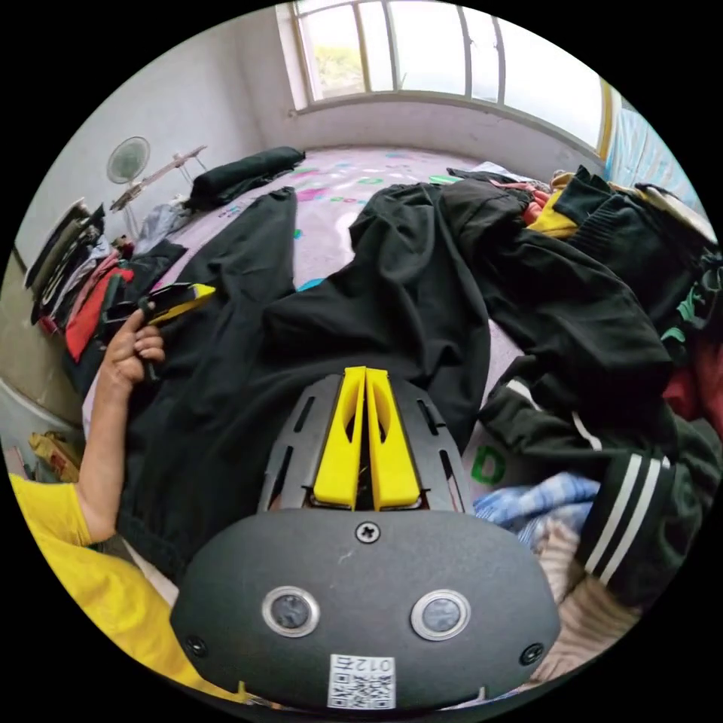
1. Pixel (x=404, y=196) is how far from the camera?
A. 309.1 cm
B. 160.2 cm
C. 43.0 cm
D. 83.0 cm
C. 43.0 cm
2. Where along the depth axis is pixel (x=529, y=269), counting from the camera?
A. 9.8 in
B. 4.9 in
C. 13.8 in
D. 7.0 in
A. 9.8 in
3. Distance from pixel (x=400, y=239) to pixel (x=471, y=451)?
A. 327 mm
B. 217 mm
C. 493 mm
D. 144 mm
A. 327 mm
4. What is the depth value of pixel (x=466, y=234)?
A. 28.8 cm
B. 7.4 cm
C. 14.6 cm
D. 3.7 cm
A. 28.8 cm
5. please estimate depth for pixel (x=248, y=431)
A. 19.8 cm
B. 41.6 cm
A. 19.8 cm
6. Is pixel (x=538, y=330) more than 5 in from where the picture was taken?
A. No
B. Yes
B. Yes
